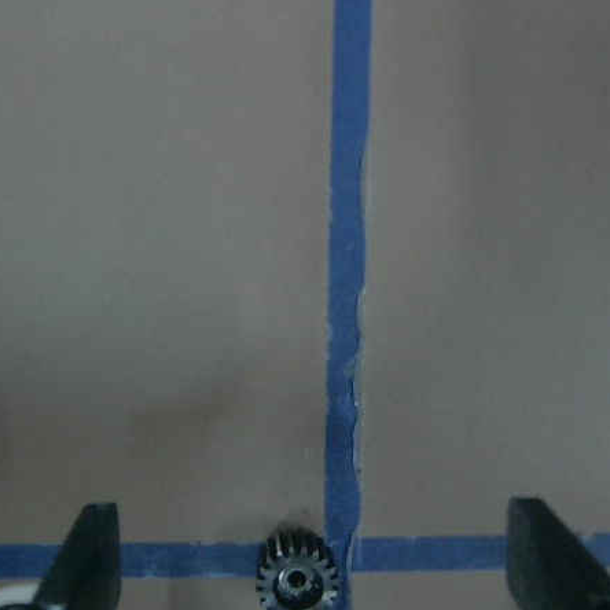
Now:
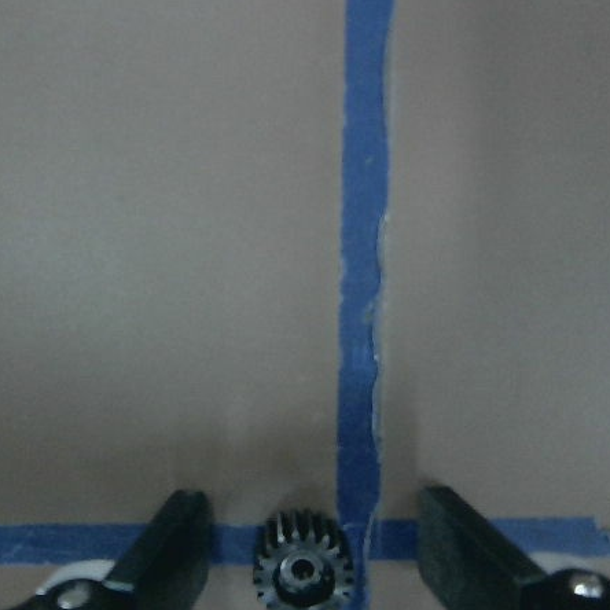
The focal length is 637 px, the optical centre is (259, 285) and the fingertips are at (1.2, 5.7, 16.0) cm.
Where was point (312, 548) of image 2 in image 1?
[305, 561]
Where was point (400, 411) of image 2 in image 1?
[376, 448]
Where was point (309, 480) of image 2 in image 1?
[302, 505]
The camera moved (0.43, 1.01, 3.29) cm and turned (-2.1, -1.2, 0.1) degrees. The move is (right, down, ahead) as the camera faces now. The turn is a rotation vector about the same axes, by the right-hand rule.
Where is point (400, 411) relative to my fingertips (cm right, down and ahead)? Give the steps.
Same point in image 1: (376, 448)
Lens distortion: small
Without the rotation = (376, 448) rotated by (2.1, 1.2, -0.1) degrees = (389, 424)
Shift in y = 424 - 411 = 13 px
Pixels from centre = 424 - 285 = 139 px
Depth = (focal length * move down - pixels from centre * move ahead) / shift = (637 * 1.01 - 139 * 3.29) / 13 = (643.37 - 457.31) / 13 = 186.06 / 13 = 14.3 cm
Right of the camera = (x - centre x) * depth / focal length = (400 - 259) * 14.3 / 637 = 3.2 cm
Down from the camera = (y - centre y) * depth / focal length = (411 - 285) * 14.3 / 637 = 2.8 cm
Offset = (right, down, depth) - fingertips = (3.2, 2.8, 14.3) - (1.2, 5.7, 16.0) = (2.0, -2.9, -1.7) cm
Between the fingers? no
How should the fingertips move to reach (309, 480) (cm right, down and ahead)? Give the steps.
Same point in image 1: (302, 505)
Lens distortion: small
Without the rotation = (302, 505) rotated by (2.1, 1.2, -0.1) degrees = (315, 479)
Shift in x = 315 - 309 = 6 px, too small to triangulate
Depth: about 14.5 cm
Right of the camera = (x - centre x) * depth / focal length = (309 - 259) * 14.5 / 637 = 1.1 cm
Down from the camera = (y - centre y) * depth / focal length = (480 - 285) * 14.5 / 637 = 4.4 cm
Offset = (right, down, depth) - fingertips = (1.1, 4.4, 14.5) - (1.2, 5.7, 16.0) = (-0.1, -1.3, -1.5) cm
Between the fingers? maybe
